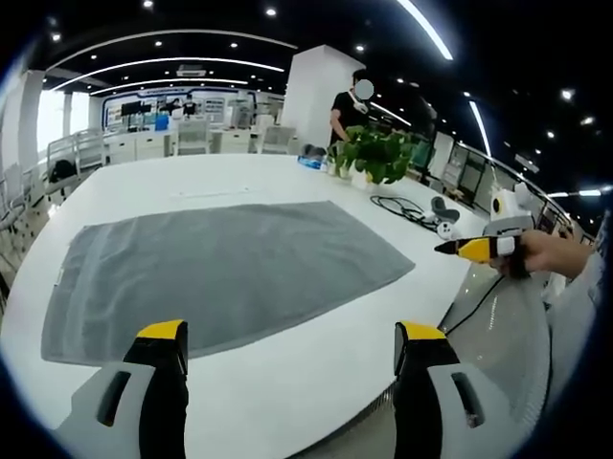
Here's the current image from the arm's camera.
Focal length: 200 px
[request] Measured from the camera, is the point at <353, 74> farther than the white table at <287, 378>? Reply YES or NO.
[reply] YES
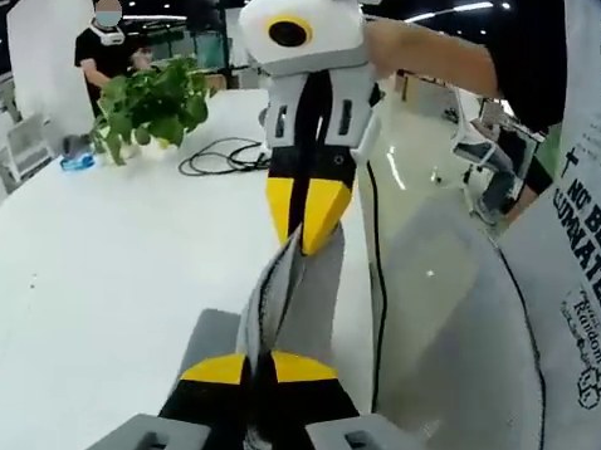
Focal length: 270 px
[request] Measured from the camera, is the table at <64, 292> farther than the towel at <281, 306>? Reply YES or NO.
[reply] YES
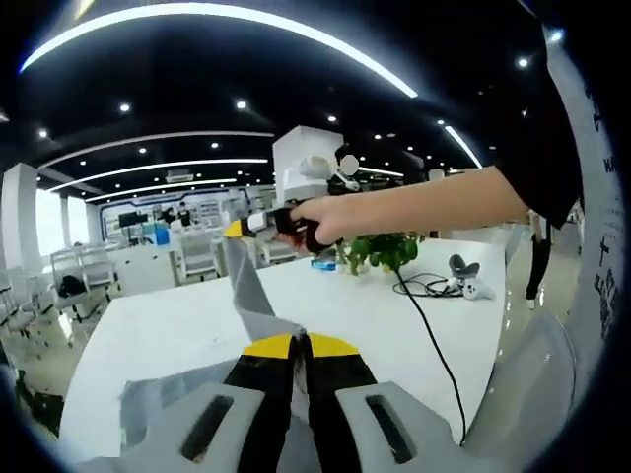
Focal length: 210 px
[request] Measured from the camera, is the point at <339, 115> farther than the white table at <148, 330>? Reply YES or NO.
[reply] YES
